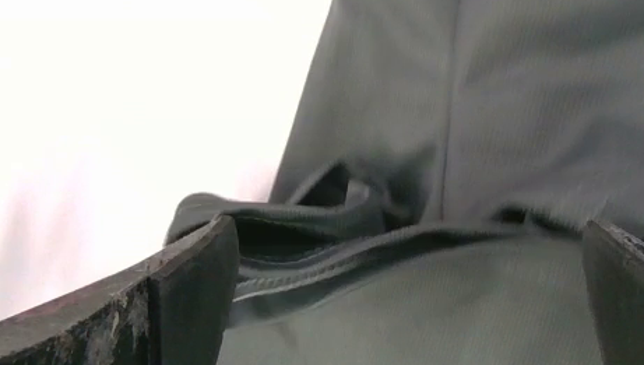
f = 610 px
Comparing how far the spot at pixel (507, 59) and the spot at pixel (308, 148) are from the camera, the nearer is the spot at pixel (507, 59).
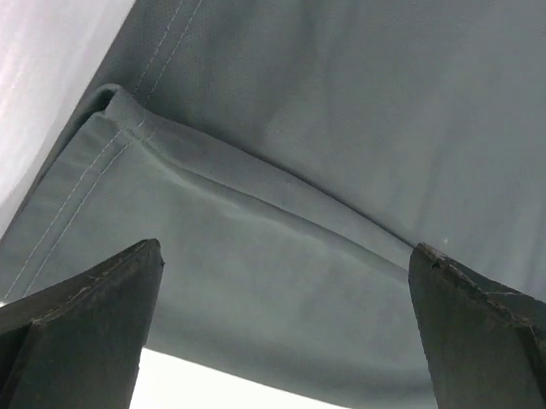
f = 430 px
Comparing how far the spot at pixel (59, 204) and the spot at pixel (41, 321) are from the camera, the nearer is the spot at pixel (41, 321).
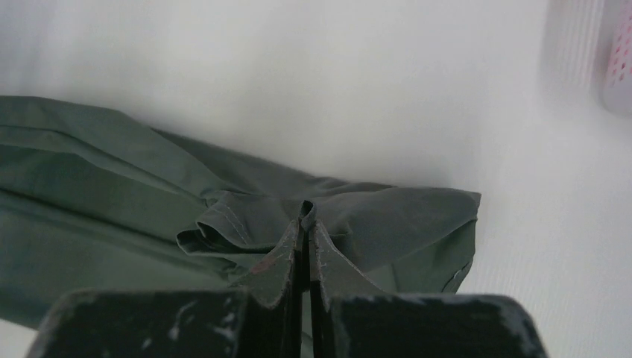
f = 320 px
Comparing how far the spot at pixel (107, 264) and the spot at pixel (241, 224) are from the camera, the nearer is the spot at pixel (241, 224).
